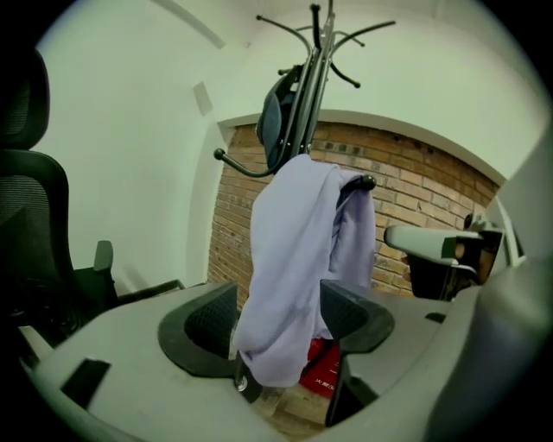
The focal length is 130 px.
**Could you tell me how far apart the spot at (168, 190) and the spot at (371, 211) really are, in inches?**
41.4 in

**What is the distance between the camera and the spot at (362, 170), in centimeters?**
51.1 cm

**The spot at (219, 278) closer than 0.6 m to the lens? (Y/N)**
N

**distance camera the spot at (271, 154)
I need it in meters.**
0.219 m

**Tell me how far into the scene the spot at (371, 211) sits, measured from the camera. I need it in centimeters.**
15.2 cm

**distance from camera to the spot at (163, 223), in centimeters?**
74.5 cm

